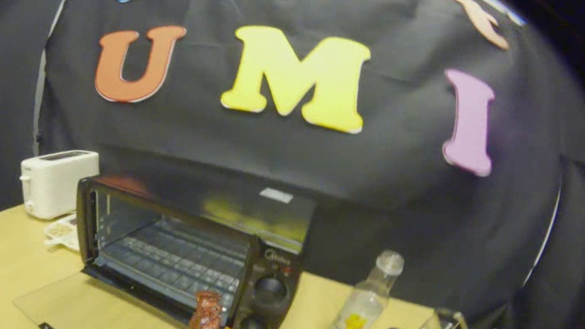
the surface at [431, 157] vs the surface at [14, 297] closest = surface at [14, 297]
estimated depth of the surface at [293, 38] (mm) = 665
the surface at [18, 95] distance to camera (mm) = 549
camera depth of the surface at [249, 275] (mm) = 289
distance between the surface at [270, 176] and the surface at [374, 141] (mm) = 281
the surface at [270, 176] observed depth (mm) = 684
